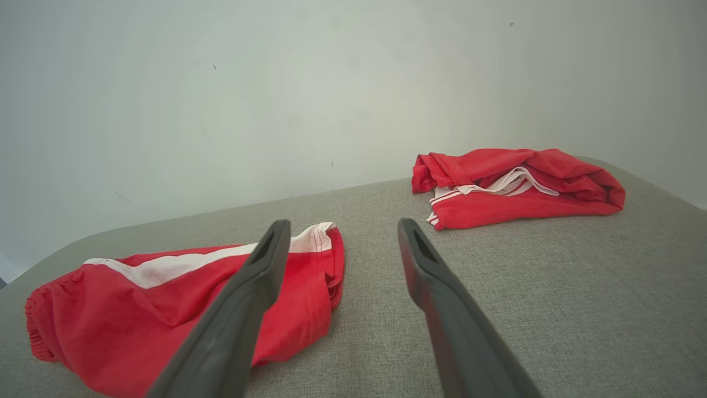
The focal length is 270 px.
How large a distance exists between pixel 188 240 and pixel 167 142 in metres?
0.35

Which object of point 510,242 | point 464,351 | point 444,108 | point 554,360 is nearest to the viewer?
point 464,351

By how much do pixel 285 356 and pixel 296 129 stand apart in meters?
0.48

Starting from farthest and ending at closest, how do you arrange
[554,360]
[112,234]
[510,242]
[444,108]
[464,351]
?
1. [444,108]
2. [112,234]
3. [510,242]
4. [554,360]
5. [464,351]

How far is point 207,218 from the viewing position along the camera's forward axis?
42.2 centimetres

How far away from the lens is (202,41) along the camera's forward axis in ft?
1.62

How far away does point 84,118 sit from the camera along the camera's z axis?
56.6 cm

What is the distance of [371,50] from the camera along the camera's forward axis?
19.37 inches

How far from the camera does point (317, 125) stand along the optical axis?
0.56 metres

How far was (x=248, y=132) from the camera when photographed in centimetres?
57.3

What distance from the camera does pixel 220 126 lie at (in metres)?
0.57

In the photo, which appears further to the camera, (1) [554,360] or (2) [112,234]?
(2) [112,234]

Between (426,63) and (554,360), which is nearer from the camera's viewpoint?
(554,360)

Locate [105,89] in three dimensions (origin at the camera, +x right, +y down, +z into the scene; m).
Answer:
(-0.514, -0.270, 0.539)

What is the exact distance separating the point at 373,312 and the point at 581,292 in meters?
0.16

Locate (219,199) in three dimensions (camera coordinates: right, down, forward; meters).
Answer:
(-0.323, -0.050, 0.647)

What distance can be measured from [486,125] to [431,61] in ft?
0.55

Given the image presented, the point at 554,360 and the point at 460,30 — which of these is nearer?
the point at 554,360

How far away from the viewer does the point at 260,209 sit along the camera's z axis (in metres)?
0.42

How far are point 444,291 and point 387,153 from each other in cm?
53.5

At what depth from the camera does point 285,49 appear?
0.50 m

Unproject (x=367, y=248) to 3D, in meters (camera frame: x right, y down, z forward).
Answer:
(0.014, 0.030, 0.289)

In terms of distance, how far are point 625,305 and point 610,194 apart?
5.23 inches
